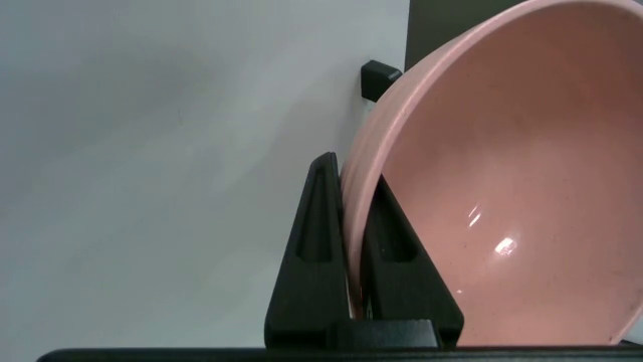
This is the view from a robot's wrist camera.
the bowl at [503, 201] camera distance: 0.158 m
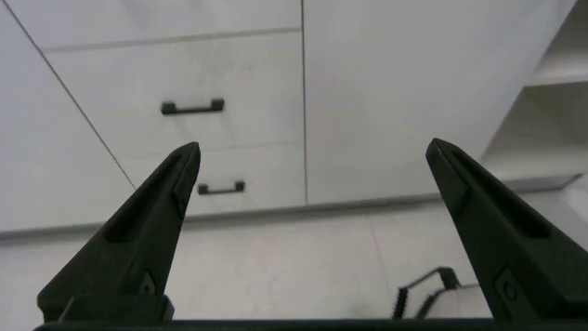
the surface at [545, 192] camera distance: 0.846 m
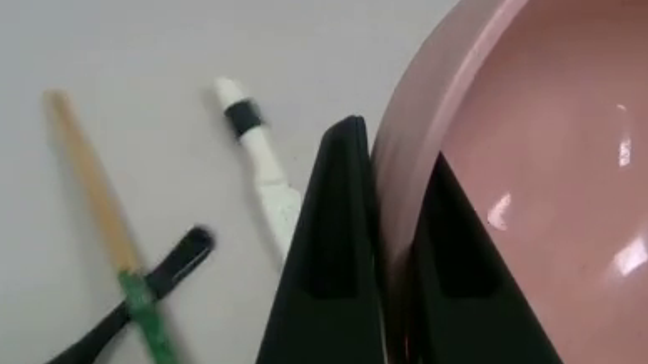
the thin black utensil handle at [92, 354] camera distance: 0.275 m
